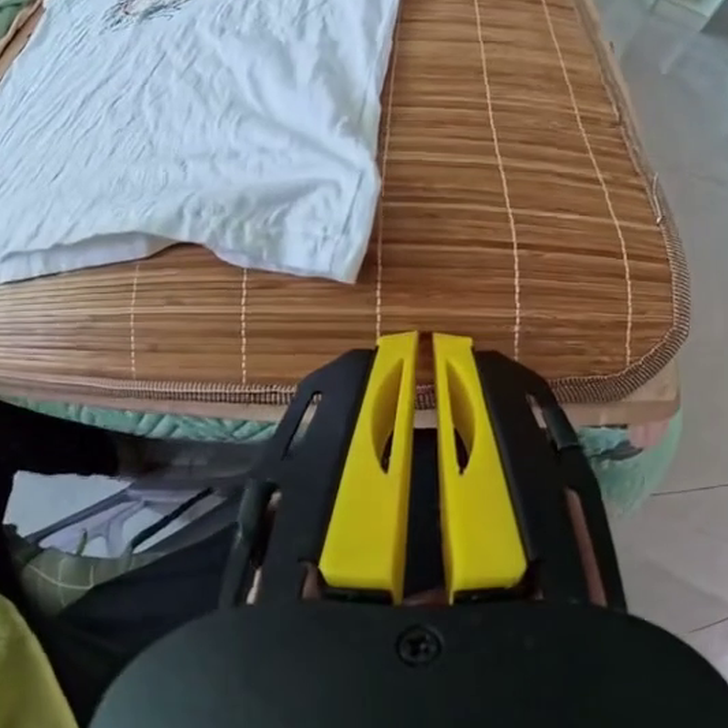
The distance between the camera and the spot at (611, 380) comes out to 18 centimetres.
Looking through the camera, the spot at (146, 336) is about 21 centimetres away.
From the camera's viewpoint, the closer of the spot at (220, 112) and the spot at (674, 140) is the spot at (220, 112).
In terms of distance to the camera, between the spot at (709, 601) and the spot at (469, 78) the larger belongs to the spot at (709, 601).
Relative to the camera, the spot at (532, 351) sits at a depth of 18 centimetres.
